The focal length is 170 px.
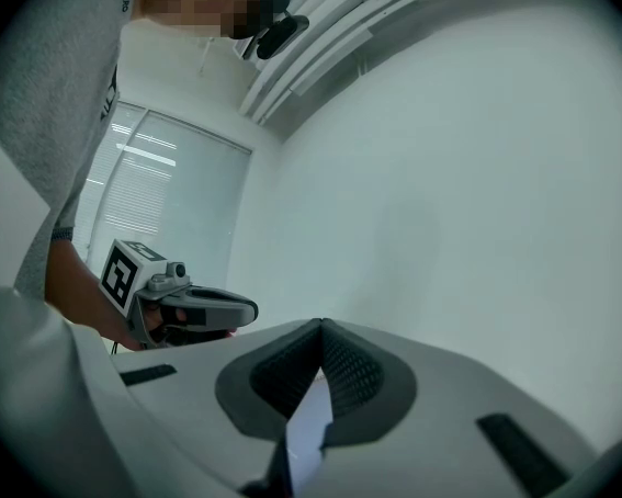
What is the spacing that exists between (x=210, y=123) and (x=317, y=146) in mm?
1017

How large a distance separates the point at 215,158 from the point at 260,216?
636 mm

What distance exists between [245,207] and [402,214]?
1.189 metres

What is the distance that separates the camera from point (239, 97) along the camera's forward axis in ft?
4.032

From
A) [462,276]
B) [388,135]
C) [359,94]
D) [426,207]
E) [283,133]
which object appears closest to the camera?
[462,276]

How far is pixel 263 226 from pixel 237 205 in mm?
283

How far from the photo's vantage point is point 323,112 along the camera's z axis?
3.398 ft

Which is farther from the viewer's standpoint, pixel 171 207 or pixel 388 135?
pixel 171 207

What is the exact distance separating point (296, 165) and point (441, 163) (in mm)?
976

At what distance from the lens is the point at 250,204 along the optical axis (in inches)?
52.45

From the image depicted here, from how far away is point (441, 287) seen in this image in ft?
1.289

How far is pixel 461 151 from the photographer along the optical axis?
1.179ft

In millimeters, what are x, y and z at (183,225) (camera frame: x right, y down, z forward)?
(-943, -164, 1056)

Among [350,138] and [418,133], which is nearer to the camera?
[418,133]

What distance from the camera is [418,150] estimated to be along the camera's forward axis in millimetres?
475

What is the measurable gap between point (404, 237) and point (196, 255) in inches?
51.75

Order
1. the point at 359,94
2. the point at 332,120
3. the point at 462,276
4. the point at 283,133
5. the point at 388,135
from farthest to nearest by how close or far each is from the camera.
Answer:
the point at 283,133, the point at 332,120, the point at 359,94, the point at 388,135, the point at 462,276

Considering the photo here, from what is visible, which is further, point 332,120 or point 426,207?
point 332,120

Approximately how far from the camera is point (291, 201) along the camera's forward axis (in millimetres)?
1099

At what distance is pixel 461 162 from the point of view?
0.362 meters

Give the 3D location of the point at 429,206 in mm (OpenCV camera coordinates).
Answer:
(375, -131, 443)

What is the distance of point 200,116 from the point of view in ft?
3.405

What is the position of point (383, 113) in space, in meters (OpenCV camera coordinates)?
(0.338, -0.641, 0.602)
